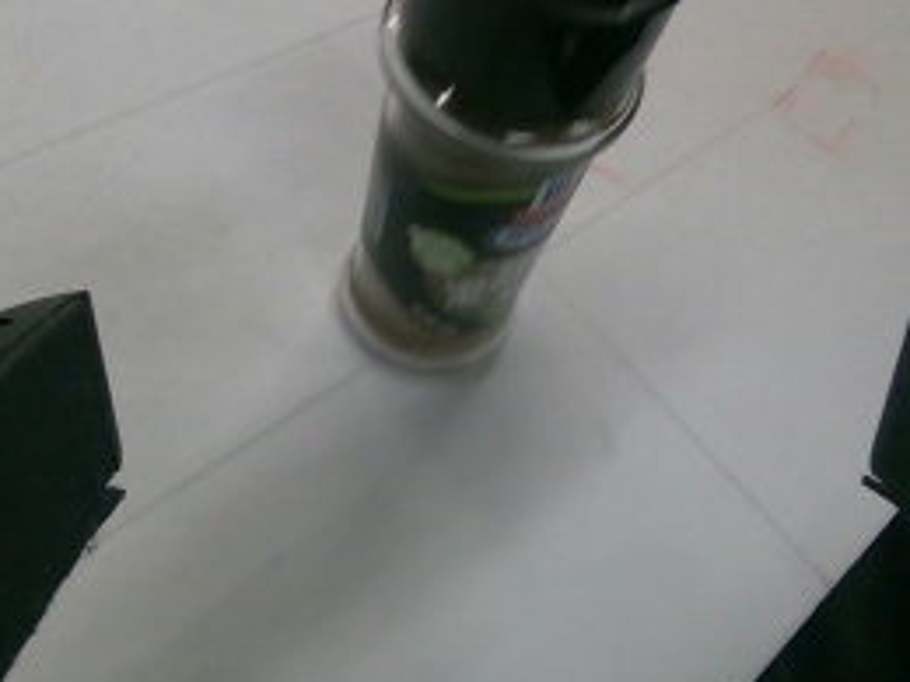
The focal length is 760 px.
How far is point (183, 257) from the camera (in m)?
0.179
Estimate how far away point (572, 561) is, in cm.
16.6
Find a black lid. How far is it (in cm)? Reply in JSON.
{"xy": [537, 40], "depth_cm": 9.9}
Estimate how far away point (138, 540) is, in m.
0.150
